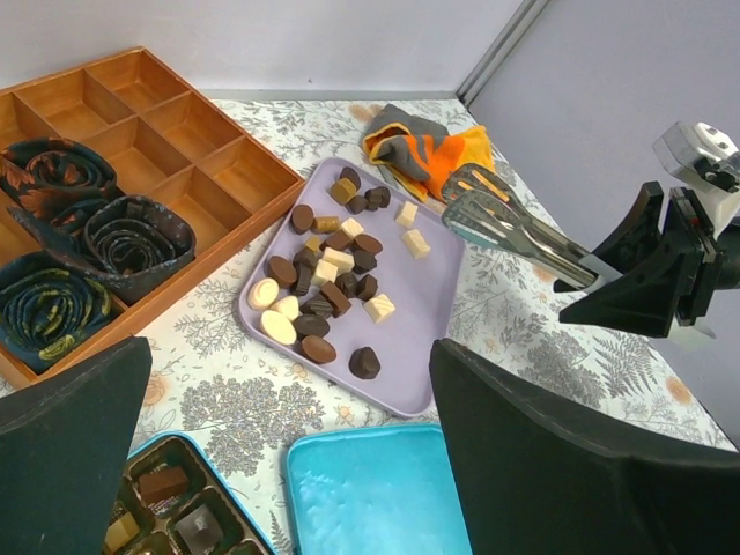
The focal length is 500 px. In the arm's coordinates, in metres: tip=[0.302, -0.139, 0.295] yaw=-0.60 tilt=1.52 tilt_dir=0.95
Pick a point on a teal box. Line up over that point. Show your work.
Teal box: pixel (157, 483)
Spot straight below the gripper: (166, 515)
Error right in the picture ≈ -0.008 m
Error up in the picture ≈ 0.024 m
Picture right, in the arm's axes = (cos(yaw), sin(yaw)) = (cos(-0.60), sin(-0.60)) = (0.825, -0.565)
Picture up, in the arm's axes = (-sin(yaw), cos(yaw)) = (0.565, 0.825)
Move = error right · picture right + error up · picture up = -0.008 · (0.825, -0.565) + 0.024 · (0.565, 0.825) = (0.007, 0.024) m
Goal = tip + move = (0.302, -0.139) + (0.007, 0.024) = (0.309, -0.115) m
Distance to move = √(0.007² + 0.024²) = 0.025 m
Lined up already (within 0.02 m)? 0.025 ≥ 0.02, so no
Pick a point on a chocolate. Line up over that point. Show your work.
Chocolate: pixel (319, 278)
Spot straight below the gripper: (166, 515)
Error right in the picture ≈ 0.125 m
Error up in the picture ≈ 0.247 m
Picture right, in the arm's axes = (cos(yaw), sin(yaw)) = (cos(-0.60), sin(-0.60)) = (0.825, -0.565)
Picture up, in the arm's axes = (-sin(yaw), cos(yaw)) = (0.565, 0.825)
Move = error right · picture right + error up · picture up = 0.125 · (0.825, -0.565) + 0.247 · (0.565, 0.825) = (0.243, 0.133) m
Goal = tip + move = (0.302, -0.139) + (0.243, 0.133) = (0.545, -0.006) m
Distance to move = √(0.243² + 0.133²) = 0.277 m
Lined up already (within 0.02 m)? 0.277 ≥ 0.02, so no
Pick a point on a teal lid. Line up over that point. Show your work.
Teal lid: pixel (377, 491)
Spot straight below the gripper: (166, 515)
Error right in the picture ≈ 0.183 m
Error up in the picture ≈ 0.040 m
Picture right, in the arm's axes = (cos(yaw), sin(yaw)) = (cos(-0.60), sin(-0.60)) = (0.825, -0.565)
Picture up, in the arm's axes = (-sin(yaw), cos(yaw)) = (0.565, 0.825)
Move = error right · picture right + error up · picture up = 0.183 · (0.825, -0.565) + 0.040 · (0.565, 0.825) = (0.174, -0.070) m
Goal = tip + move = (0.302, -0.139) + (0.174, -0.070) = (0.476, -0.209) m
Distance to move = √(0.174² + (-0.070)²) = 0.188 m
Lined up already (within 0.02 m)? 0.188 ≥ 0.02, so no
